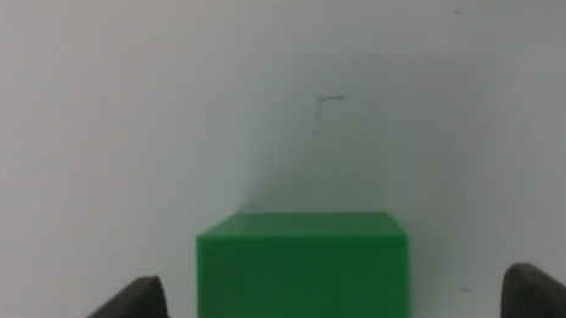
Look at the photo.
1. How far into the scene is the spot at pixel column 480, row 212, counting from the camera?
Its depth is about 17.2 cm.
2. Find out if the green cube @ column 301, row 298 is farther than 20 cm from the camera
no
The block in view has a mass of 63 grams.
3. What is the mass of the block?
The block has a mass of 63 grams.
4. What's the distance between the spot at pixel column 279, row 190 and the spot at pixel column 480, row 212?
That's roughly 6.5 cm.
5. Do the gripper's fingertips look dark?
Yes, both fingertips at the bottom corners look dark.
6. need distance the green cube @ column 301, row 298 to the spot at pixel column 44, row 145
About 10.0 cm apart.
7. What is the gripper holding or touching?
The gripper doesn't appear to be holding or touching anything, as there is a gap on each side between its fingers and the block.
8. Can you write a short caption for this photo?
A green block sits on a pale, plain surface near a robot gripper.
